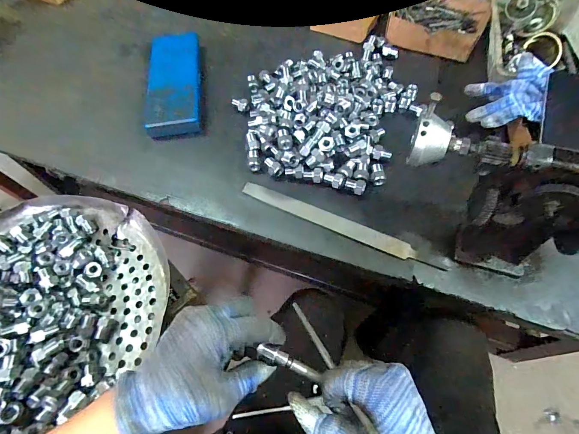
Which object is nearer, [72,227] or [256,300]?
[72,227]

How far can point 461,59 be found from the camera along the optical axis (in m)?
0.59

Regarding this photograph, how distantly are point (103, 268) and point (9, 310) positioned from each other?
11.8cm

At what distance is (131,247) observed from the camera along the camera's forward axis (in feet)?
1.70

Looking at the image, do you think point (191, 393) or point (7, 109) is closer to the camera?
point (191, 393)

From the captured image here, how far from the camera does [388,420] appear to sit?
224 millimetres

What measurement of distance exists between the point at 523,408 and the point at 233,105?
1011 mm

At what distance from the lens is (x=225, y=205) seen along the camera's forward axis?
0.49 m

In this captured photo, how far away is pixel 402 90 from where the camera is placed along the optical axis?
0.56 meters

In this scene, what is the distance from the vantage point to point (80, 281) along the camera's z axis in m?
0.47

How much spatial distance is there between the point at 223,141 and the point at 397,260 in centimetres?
33.5

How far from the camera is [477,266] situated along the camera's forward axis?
16.58 inches

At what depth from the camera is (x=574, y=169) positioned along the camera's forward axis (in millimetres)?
302

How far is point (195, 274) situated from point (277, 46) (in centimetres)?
71.2

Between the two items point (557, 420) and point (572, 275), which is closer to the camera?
point (572, 275)

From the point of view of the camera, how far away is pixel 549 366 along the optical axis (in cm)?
84.3

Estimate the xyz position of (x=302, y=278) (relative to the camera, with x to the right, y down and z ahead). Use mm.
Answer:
(36, 177, 923)

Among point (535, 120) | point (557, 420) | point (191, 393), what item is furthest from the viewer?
point (557, 420)

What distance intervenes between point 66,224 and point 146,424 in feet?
1.34

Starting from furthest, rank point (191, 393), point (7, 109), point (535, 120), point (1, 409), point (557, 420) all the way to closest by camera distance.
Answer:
point (557, 420), point (7, 109), point (535, 120), point (1, 409), point (191, 393)

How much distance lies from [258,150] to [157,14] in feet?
1.65

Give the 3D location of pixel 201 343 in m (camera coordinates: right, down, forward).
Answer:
(-0.063, 0.090, 0.232)

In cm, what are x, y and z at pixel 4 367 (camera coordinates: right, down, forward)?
(-33.4, 17.6, 37.9)
